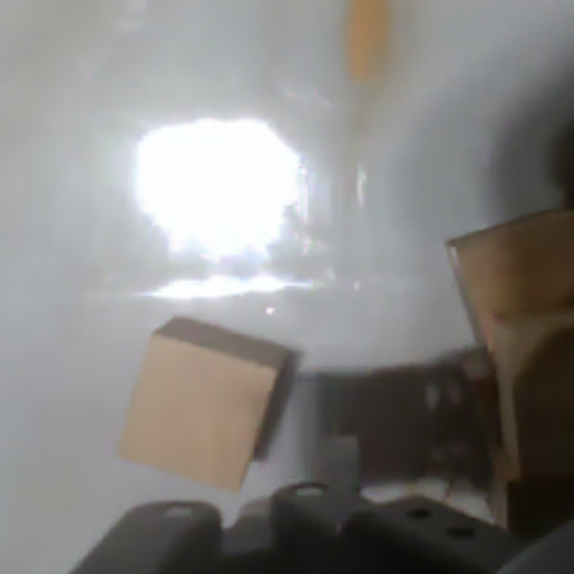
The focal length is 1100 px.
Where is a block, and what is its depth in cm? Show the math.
Pixel: (208, 377)
Edges: (181, 476), (226, 331)
Size in pixels = sqrt((226 - 181)^2 + (476 - 331)^2) = 152 px
True size ≈ 3.5 cm
Distance = focal length * true size / size in pixels = 1100 * 3.5 / 152 = 25.3 cm
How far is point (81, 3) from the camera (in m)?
0.276
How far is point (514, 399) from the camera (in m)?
0.221
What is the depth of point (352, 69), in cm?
27.7
